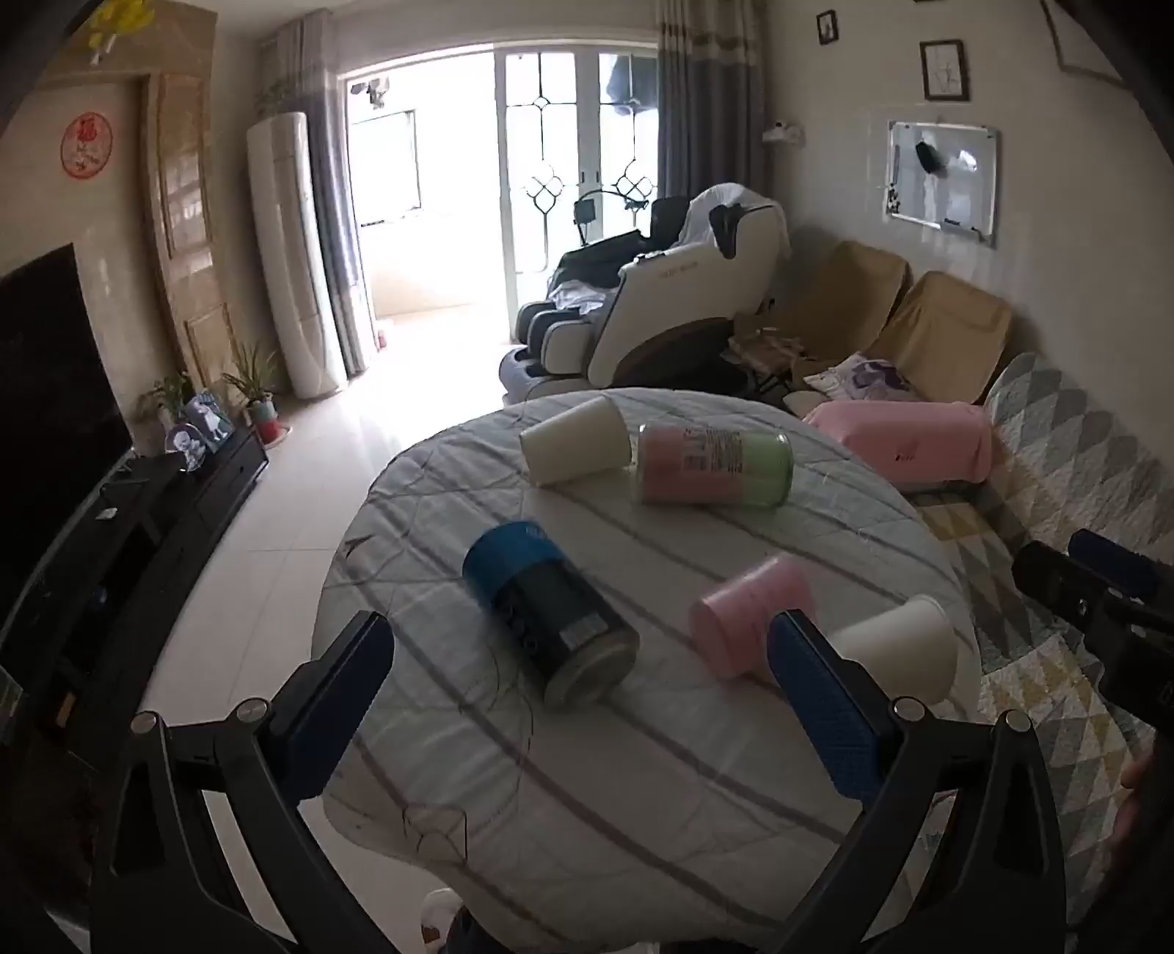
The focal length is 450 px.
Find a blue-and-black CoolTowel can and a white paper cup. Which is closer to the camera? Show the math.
Blue-and-black CoolTowel can: at (577, 643), depth ≈ 21.4 cm
White paper cup: at (580, 442), depth ≈ 39.2 cm
Comparison: 21.4 < 39.2
Answer: blue-and-black CoolTowel can
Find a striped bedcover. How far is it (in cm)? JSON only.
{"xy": [679, 809], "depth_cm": 18.6}
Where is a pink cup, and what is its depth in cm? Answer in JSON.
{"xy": [731, 617], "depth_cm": 23.4}
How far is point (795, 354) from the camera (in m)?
1.612
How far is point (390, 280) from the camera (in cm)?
280.6
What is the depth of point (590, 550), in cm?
35.0
